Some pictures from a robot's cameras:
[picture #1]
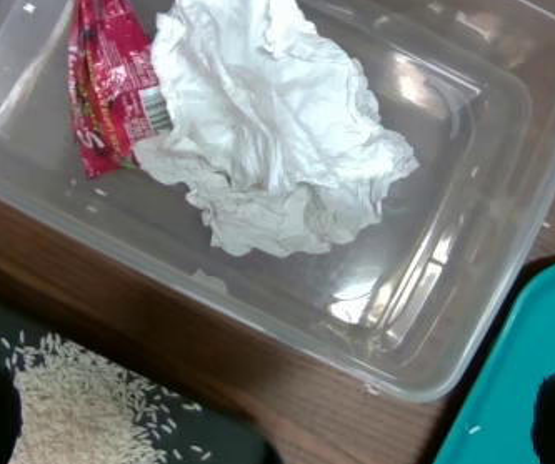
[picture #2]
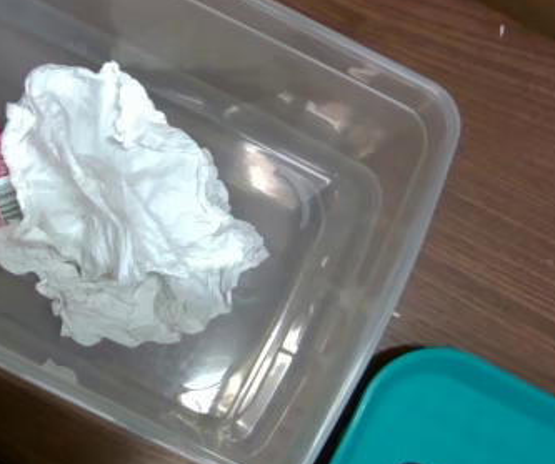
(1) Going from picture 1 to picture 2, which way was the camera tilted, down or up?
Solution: Up.
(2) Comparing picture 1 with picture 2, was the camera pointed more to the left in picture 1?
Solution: Yes.
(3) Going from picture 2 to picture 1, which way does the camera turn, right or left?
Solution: Left.
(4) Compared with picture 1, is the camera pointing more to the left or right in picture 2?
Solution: Right.
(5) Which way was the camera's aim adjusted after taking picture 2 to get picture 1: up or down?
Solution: Down.
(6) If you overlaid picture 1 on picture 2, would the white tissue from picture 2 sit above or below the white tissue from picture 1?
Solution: Below.
